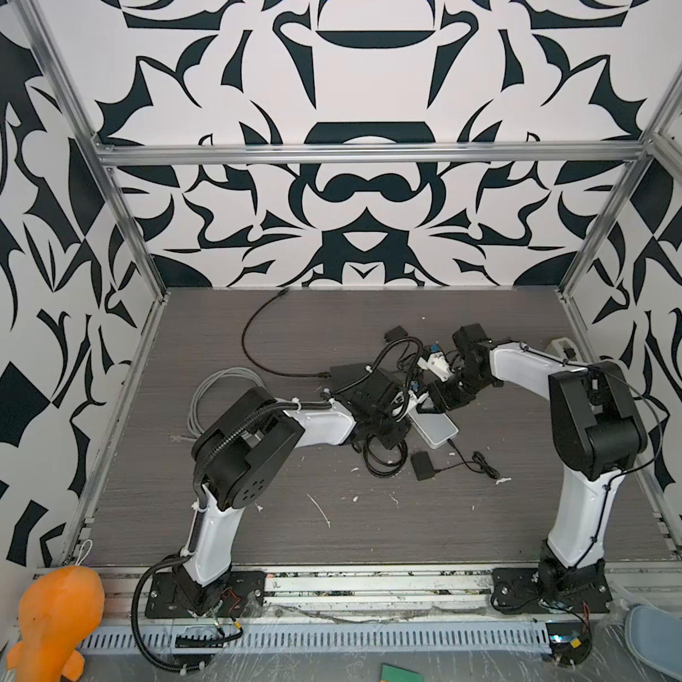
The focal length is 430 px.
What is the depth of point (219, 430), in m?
0.550
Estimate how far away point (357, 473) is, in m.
0.901
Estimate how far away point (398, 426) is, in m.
0.868
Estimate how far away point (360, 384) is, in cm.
79.2
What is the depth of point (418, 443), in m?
0.943
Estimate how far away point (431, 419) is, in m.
0.955
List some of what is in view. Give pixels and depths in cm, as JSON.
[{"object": "grey coiled ethernet cable", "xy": [203, 385], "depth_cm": 101.6}]
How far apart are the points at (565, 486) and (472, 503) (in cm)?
28.7
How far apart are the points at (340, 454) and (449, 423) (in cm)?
25.1
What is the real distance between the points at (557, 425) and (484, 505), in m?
0.346
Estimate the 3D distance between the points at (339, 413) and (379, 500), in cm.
28.8
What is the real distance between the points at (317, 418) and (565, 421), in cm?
32.7
